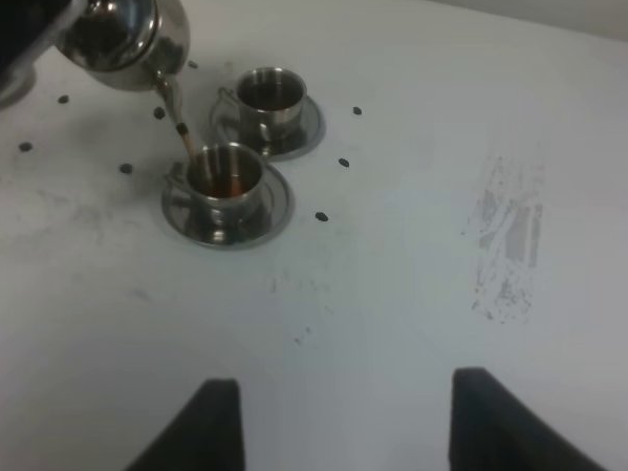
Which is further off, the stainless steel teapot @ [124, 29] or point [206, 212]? Point [206, 212].
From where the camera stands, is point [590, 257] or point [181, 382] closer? Point [181, 382].
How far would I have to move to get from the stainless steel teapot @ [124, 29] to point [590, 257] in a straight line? Around 352 mm.
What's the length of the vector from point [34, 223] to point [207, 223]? Around 123 mm.
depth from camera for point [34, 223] Around 454 mm.
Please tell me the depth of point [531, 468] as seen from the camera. Around 83 mm.
